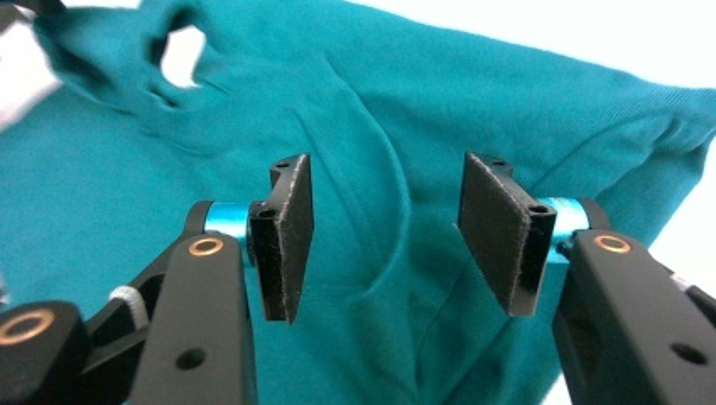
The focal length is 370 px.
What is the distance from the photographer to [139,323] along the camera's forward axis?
0.234ft

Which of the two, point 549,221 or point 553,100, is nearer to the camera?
point 549,221

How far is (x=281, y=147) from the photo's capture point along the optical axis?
0.633ft

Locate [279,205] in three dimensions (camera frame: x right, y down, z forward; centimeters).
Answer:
(-1.8, 0.1, 8.4)

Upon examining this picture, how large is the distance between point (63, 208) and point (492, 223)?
255 millimetres

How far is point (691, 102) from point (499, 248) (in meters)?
0.11

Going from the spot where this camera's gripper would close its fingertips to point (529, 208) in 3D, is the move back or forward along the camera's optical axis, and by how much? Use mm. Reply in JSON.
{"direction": "back", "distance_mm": 34}

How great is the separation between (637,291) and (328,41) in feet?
0.61

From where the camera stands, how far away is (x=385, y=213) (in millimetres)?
175

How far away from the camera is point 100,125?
24.7 cm

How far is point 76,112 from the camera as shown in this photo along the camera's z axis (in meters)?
0.26

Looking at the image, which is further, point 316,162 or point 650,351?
point 316,162

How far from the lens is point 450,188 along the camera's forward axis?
16.9 cm

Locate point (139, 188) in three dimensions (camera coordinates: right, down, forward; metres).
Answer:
(-0.131, -0.008, 0.220)

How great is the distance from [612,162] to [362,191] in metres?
0.10

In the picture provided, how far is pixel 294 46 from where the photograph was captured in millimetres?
208

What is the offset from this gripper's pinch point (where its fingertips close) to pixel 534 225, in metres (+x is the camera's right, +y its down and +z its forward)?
(0.028, -0.002, -0.036)

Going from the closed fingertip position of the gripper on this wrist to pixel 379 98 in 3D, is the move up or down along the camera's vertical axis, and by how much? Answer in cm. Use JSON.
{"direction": "up", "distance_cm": 5.8}

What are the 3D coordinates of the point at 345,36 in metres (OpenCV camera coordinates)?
(-0.007, -0.090, 0.198)

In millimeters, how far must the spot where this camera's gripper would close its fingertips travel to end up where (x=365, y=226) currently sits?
63

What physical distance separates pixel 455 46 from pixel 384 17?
4.5 cm

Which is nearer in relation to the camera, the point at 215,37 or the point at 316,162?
the point at 316,162

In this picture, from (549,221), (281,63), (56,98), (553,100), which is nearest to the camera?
(549,221)

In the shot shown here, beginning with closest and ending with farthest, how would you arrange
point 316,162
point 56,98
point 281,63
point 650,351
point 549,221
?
point 650,351
point 549,221
point 316,162
point 281,63
point 56,98

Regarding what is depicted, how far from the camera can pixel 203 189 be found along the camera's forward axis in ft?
0.66

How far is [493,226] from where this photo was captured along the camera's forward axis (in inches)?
3.64

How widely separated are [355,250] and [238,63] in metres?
0.13
